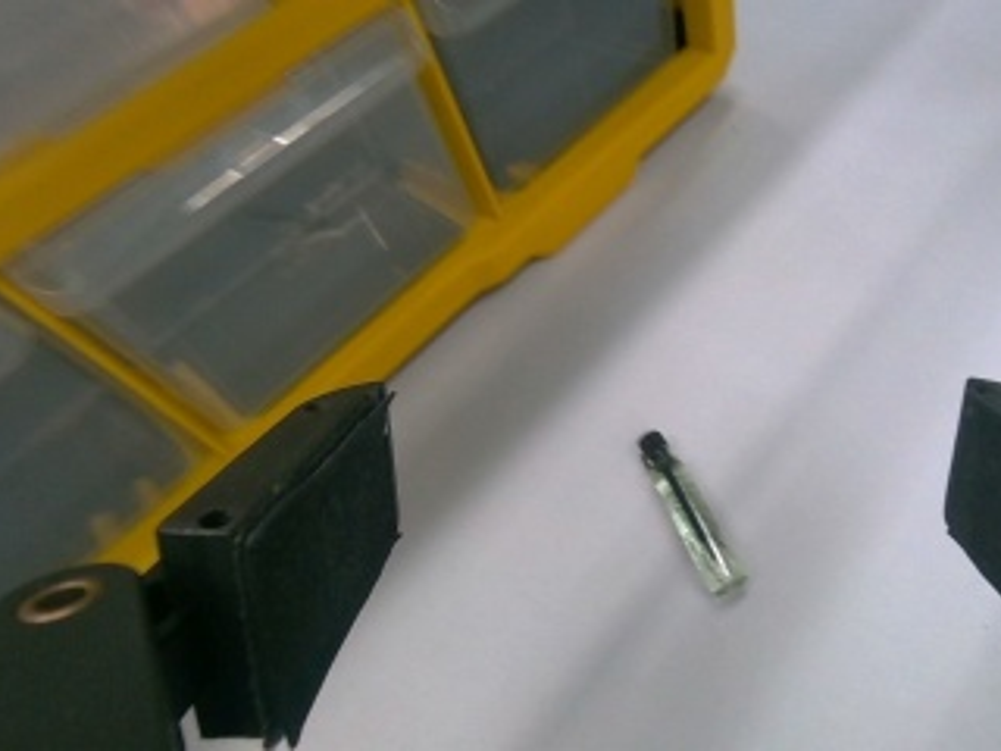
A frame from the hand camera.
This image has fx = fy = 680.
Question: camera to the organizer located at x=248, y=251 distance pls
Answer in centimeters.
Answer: 19.4

